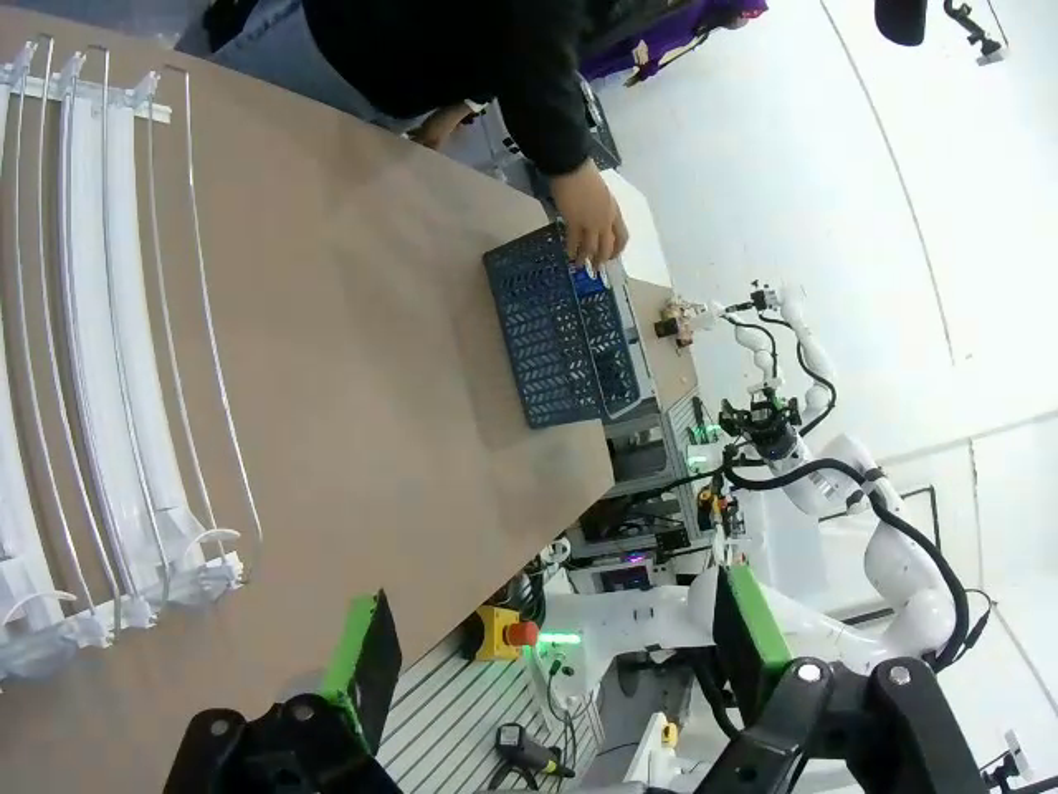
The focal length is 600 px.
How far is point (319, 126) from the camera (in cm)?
57.5
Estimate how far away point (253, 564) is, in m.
0.403
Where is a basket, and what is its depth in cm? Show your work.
Pixel: (564, 330)
Endpoints: (536, 231), (586, 418)
Span in the image = √((586 − 536)² + (418 − 231)²) = 194 px
Real span ≈ 26.6 cm
Distance = focal length × real span / span in the image = 600 × 26.6 / 194 = 82.3 cm
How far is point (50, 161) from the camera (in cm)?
28.9
